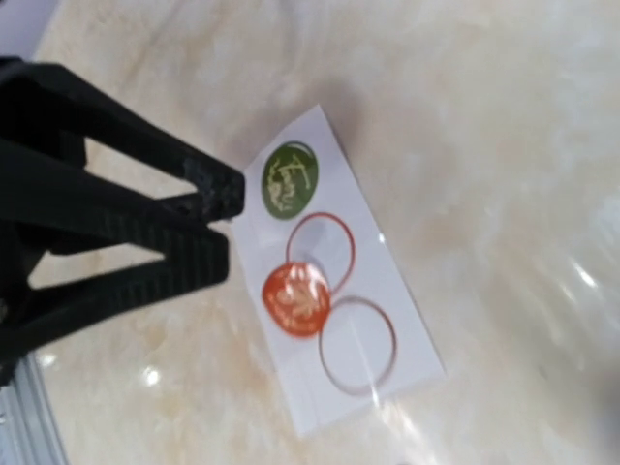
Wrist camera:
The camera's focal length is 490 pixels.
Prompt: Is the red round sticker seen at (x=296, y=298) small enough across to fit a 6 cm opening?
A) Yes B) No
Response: A

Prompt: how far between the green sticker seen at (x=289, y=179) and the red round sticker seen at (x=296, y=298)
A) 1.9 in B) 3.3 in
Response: A

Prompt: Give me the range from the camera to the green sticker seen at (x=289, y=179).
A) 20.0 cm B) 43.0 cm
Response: A

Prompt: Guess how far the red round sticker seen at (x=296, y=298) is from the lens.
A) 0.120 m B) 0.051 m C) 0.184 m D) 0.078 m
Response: C

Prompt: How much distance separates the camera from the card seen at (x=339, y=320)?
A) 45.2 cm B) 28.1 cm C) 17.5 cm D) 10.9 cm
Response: C

